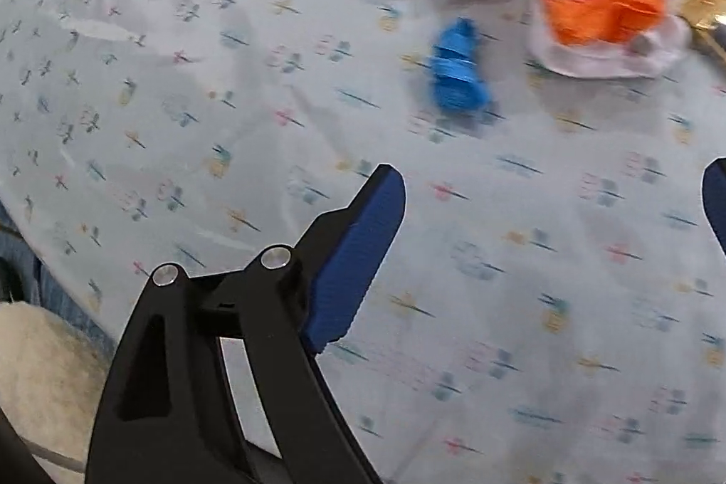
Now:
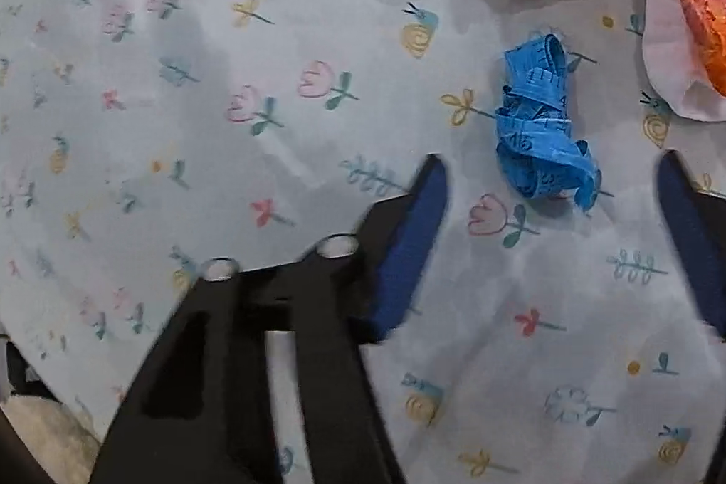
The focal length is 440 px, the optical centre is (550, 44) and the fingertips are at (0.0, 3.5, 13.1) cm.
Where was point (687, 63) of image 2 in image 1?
[548, 35]
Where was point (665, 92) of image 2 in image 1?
[539, 55]
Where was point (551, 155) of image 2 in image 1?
[457, 77]
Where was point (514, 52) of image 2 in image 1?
[446, 30]
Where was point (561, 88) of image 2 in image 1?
[469, 46]
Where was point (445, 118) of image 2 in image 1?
[401, 67]
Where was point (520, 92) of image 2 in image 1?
[444, 46]
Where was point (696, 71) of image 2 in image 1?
[554, 39]
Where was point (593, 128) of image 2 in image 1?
[493, 79]
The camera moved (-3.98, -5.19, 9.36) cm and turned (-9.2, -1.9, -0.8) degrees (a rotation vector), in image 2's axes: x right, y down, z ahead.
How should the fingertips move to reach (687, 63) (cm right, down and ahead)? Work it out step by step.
Same point in image 1: (548, 35)
Lens distortion: small
Corrected for the turn = (548, 35) rotated by (9.2, 1.9, 0.8) degrees = (563, -36)
Shift in x = 563 - 687 = -124 px
Pixels from centre = 563 - 550 = 13 px
Depth = (focal length * move right - pixels from centre * move ahead) / shift = (440 * (-3.98) - 13 * 9.36) / (-124) = (-1751.2 - 121.68) / (-124) = -1872.88 / (-124) = 15.1 cm
Right of the camera ≈ 4.9 cm
Down from the camera ≈ 0.7 cm
Offset = (right, down, depth) - fingertips = (4.9, 0.7, 15.1) - (0.0, 3.5, 13.1) = (4.9, -2.8, 2.0) cm
Is that point where the fingertips would close? no
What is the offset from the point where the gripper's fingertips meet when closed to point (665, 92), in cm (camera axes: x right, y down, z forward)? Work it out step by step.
Same point in image 1: (539, 55)
Lens distortion: small
Corrected for the turn = (539, 55) rotated by (9.2, 1.9, 0.8) degrees = (554, -16)
Shift in x = 554 - 665 = -111 px
Pixels from centre = 554 - 550 = 4 px
Depth = (focal length * move right - pixels from centre * move ahead) / shift = (440 * (-3.98) - 4 * 9.36) / (-111) = (-1751.2 - 37.44) / (-111) = -1788.64 / (-111) = 16.1 cm
Right of the camera = (x - centre x) * depth / focal length = (665 - 550) * 16.1 / 440 = 4.2 cm
Down from the camera = (y - centre y) * depth / focal length = (92 - 44) * 16.1 / 440 = 1.8 cm
Offset = (right, down, depth) - fingertips = (4.2, 1.8, 16.1) - (0.0, 3.5, 13.1) = (4.2, -1.7, 3.0) cm
Is that point where the fingertips would close? no
